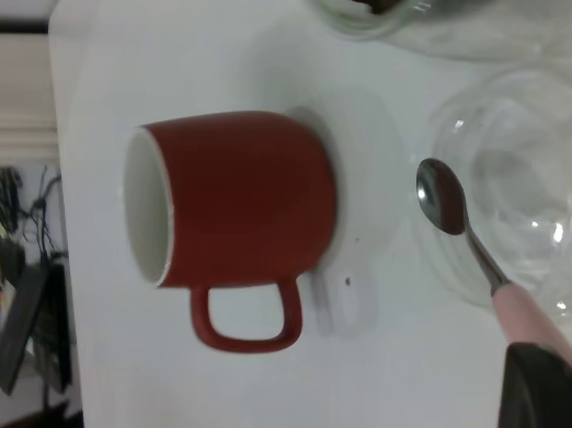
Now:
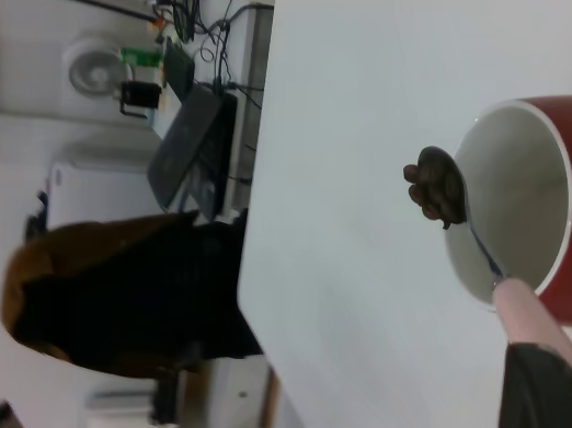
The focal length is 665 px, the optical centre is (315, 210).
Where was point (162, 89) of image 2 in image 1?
[2, 286]
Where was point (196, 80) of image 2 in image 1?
[27, 264]
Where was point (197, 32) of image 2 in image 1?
[20, 218]
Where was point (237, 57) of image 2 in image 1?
[55, 227]
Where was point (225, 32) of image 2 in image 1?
[42, 209]
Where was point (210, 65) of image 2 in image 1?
[35, 244]
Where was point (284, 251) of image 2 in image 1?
[108, 377]
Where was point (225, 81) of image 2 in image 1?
[49, 254]
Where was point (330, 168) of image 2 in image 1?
[122, 280]
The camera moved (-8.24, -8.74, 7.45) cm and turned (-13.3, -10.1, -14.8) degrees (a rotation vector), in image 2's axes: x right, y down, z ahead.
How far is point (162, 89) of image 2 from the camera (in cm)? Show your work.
In image 1: (2, 286)
Lens distortion: small
Without the rotation = (2, 286) rotated by (13.3, 10.1, 14.8) degrees = (143, 68)
Shift in y = 68 - 89 = -21 px
Pixels from centre = 68 - 210 = -142 px
Depth = (focal length · move down - pixels from centre · move ahead) / shift = (665 · (-8.74) - (-142) · 7.45) / (-21) = (-5812.1 - (-1057.9)) / (-21) = -4754.2 / (-21) = 226.4 cm
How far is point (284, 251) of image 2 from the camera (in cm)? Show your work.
In image 1: (108, 377)
Lens distortion: small
Without the rotation = (108, 377) rotated by (13.3, 10.1, 14.8) degrees = (219, 177)
Shift in y = 177 - 251 = -74 px
Pixels from centre = 177 - 210 = -33 px
Depth = (focal length · move down - pixels from centre · move ahead) / shift = (665 · (-8.74) - (-33) · 7.45) / (-74) = (-5812.1 - (-245.85)) / (-74) = -5566.25 / (-74) = 75.2 cm
